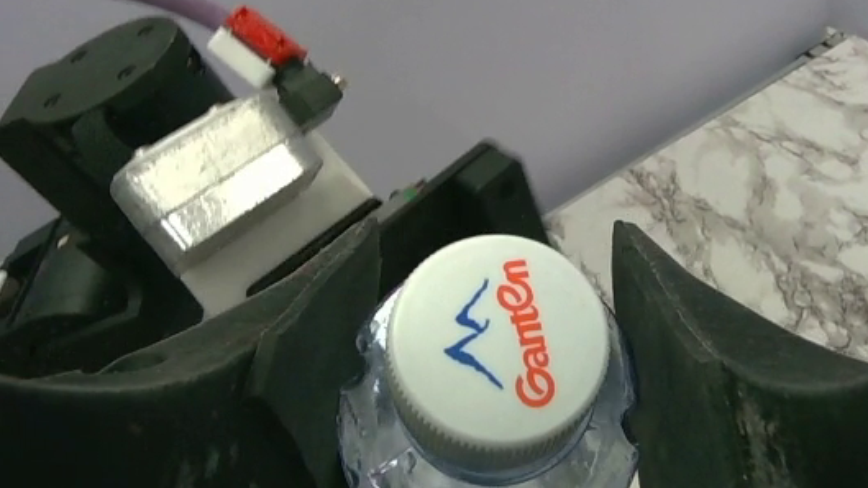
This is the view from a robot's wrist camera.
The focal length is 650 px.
| lateral move to align with the blue label (mm; use signs: + is right) | -5 |
| claw tip to the white bottle cap distance (mm) | 47 |
| camera range to the blue-labelled bottle at <483, 432> (mm) | 93 |
| distance camera to the blue label (mm) | 100 |
